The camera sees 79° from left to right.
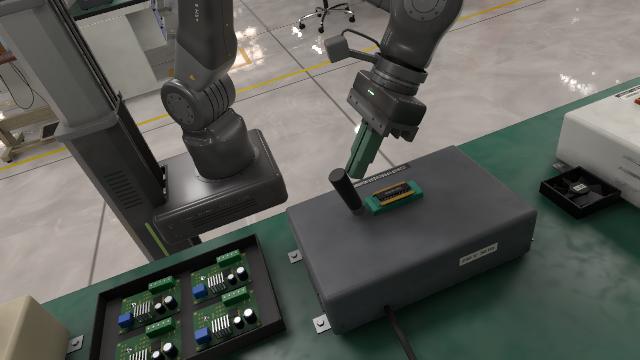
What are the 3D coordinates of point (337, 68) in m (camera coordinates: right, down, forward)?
(0.146, -0.931, 3.222)

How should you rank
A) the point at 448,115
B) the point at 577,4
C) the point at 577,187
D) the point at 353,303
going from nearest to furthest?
the point at 353,303 < the point at 577,187 < the point at 448,115 < the point at 577,4

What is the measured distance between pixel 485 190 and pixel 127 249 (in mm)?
1876

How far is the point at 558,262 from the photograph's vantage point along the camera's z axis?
561 millimetres

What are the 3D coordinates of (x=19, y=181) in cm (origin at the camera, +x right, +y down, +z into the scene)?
(-214.3, 1.1, 275.1)

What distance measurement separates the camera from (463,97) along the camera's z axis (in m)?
2.475

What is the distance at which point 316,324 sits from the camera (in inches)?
21.84

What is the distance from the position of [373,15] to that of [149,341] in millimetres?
4166

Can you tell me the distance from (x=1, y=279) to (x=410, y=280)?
229.7cm

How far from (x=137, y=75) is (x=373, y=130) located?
3543 millimetres

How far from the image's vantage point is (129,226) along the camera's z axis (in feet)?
2.867

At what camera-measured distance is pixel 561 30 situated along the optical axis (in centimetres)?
296.2

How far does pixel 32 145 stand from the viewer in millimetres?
3062

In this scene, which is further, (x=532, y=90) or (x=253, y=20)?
(x=253, y=20)

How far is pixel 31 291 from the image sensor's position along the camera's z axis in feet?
6.084

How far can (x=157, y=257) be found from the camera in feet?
3.088

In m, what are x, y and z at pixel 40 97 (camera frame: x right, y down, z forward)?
(-2.400, -0.708, 3.312)

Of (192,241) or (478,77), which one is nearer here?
(192,241)

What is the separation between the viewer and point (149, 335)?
0.578m

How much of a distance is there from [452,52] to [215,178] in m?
2.687

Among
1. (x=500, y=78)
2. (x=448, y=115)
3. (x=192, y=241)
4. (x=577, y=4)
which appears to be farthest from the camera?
(x=577, y=4)

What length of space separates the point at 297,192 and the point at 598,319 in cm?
163.5

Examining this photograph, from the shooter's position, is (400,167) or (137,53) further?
(137,53)
